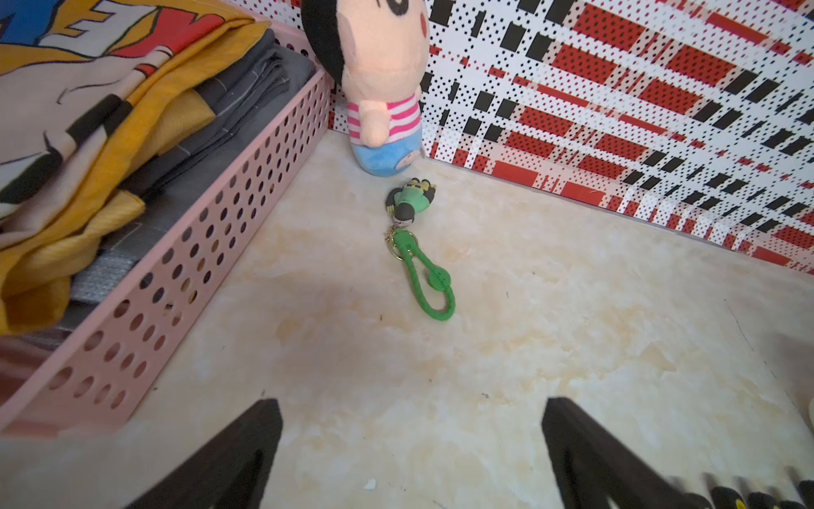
1. What planar move lines the claw up with the plush doll at pixel <369, 37>, no forward motion in centimetres?
3.1 cm left and 12.4 cm up in the tool frame.
2. Quick sanity check: is the green keychain at pixel <411, 198> closer than 10 cm to the end effector tips? (yes/no)
no
3. Please say if the pink perforated basket at pixel <83, 391> is on the left or right of the tool.
My answer: left.
4. Determine the axial distance between the fingertips and the plush doll at pixel <369, 37>. Report lengths in centimetres.
Roughly 19.0 cm.
